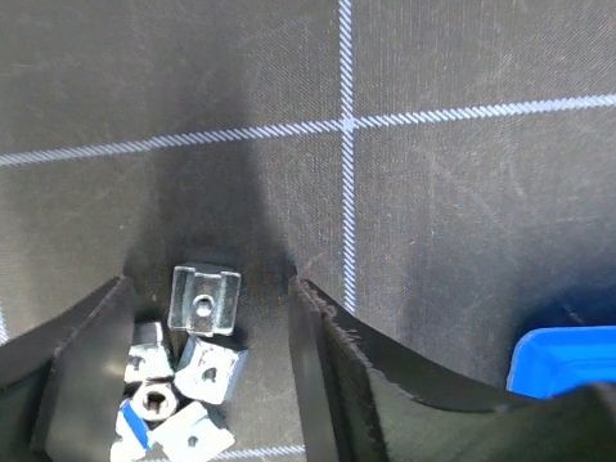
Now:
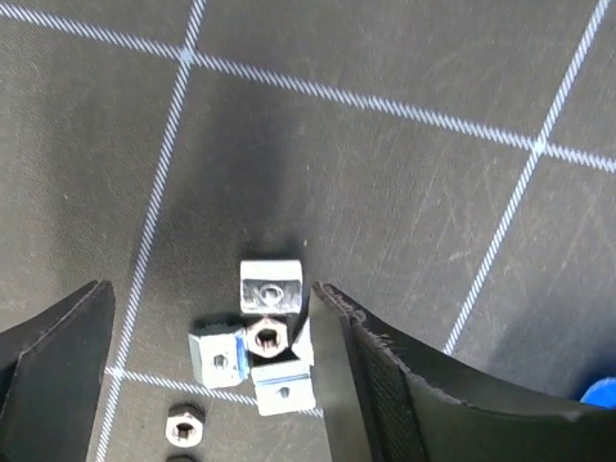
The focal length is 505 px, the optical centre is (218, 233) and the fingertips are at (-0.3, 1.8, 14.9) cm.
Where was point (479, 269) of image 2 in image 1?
[343, 265]
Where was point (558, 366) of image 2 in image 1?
[477, 333]
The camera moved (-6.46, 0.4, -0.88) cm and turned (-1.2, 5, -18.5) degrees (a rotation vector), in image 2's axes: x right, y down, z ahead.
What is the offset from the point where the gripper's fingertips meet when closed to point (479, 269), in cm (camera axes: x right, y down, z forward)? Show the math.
In image 1: (343, 265)
Lens distortion: small
Corrected for the turn = (343, 265) rotated by (1.2, -5, 18.5) degrees = (283, 284)
Parallax in x = 283 − 479 = -196 px
Pixels from centre = 283 − 218 = 65 px
Depth = (focal length × move right − pixels from centre × move ahead) / parallax = (505 × (-6.46) − 65 × (-0.88)) / (-196) = (-3262.3 − (-57.2)) / (-196) = -3205.1 / (-196) = 16.4 cm
Right of the camera = (x − centre x) × depth / focal length = (479 − 218) × 16.4 / 505 = 8.5 cm
Down from the camera = (y − centre y) × depth / focal length = (269 − 233) × 16.4 / 505 = 1.2 cm
From the fingertips = (right, down, depth) − fingertips = (8.5, 1.2, 16.4) − (-0.3, 1.8, 14.9) = (8.8, -0.6, 1.5) cm
Between the fingers? no
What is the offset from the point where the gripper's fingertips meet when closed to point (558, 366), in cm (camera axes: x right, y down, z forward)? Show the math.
In image 1: (477, 333)
Lens distortion: small
Corrected for the turn = (477, 333) rotated by (1.2, -5, 18.5) degrees = (382, 386)
Parallax in x = 382 − 558 = -176 px
Pixels from centre = 382 − 218 = 164 px
Depth = (focal length × move right − pixels from centre × move ahead) / parallax = (505 × (-6.46) − 164 × (-0.88)) / (-176) = (-3262.3 − (-144.32)) / (-176) = -3117.98 / (-176) = 17.7 cm
Right of the camera ≈ 12.1 cm
Down from the camera ≈ 4.7 cm
From the fingertips = (right, down, depth) − fingertips = (12.1, 4.7, 17.7) − (-0.3, 1.8, 14.9) = (12.4, 2.9, 2.8) cm
Between the fingers? no
